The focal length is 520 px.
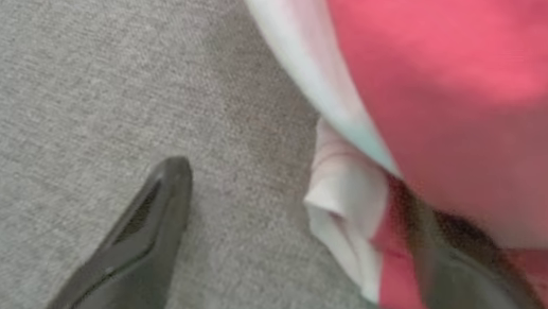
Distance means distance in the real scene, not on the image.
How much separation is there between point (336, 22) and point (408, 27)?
11mm

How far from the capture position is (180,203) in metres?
0.099

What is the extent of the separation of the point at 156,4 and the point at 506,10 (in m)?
0.097

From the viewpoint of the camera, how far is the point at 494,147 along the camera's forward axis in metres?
0.070

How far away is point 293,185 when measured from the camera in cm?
10.9

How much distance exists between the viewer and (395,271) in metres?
0.094

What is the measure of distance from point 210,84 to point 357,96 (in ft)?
0.174

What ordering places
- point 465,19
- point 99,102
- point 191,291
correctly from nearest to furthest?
point 465,19 → point 191,291 → point 99,102

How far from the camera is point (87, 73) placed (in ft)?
0.438

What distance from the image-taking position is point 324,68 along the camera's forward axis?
8.2cm

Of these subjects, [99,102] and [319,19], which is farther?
[99,102]

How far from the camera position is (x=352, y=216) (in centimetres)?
9.3

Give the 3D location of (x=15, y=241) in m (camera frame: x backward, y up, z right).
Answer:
(-0.116, -0.019, -0.056)

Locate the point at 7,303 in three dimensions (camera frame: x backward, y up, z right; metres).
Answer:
(-0.110, -0.031, -0.055)

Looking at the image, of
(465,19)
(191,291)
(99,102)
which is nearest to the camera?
(465,19)

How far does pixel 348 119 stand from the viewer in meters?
0.081

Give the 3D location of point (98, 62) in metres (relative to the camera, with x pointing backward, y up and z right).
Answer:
(-0.135, 0.024, -0.045)

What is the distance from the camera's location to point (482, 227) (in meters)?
0.084

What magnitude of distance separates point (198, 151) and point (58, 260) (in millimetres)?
37

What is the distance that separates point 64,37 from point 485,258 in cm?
11.8

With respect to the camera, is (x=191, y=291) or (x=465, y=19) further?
(x=191, y=291)
